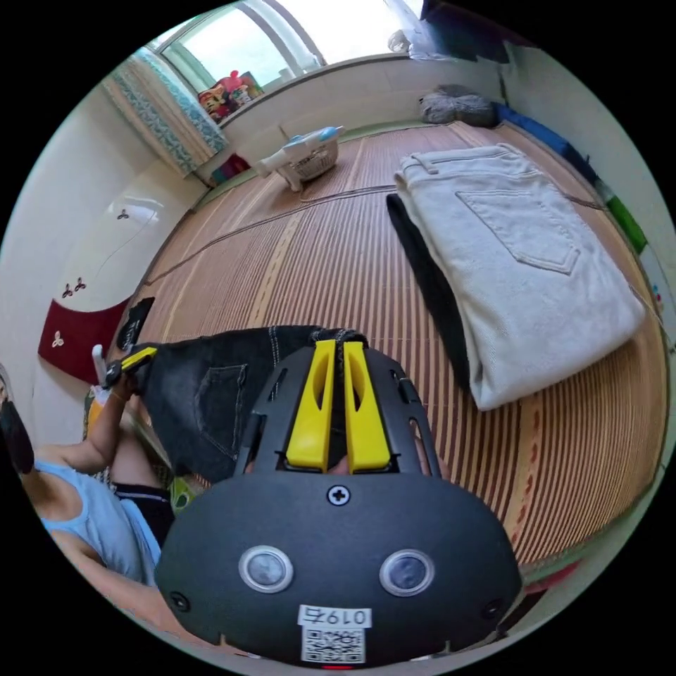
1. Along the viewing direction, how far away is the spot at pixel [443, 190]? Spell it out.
twenty-seven centimetres
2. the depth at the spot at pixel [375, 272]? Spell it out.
forty centimetres
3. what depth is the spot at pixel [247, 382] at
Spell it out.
thirty-eight centimetres
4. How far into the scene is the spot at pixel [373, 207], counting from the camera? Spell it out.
fifty centimetres
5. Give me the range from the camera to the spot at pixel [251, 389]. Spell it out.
thirty-seven centimetres
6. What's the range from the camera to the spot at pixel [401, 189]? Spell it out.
thirty-eight centimetres
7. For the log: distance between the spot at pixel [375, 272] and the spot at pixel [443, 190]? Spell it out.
twenty-two centimetres
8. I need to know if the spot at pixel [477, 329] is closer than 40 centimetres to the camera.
yes
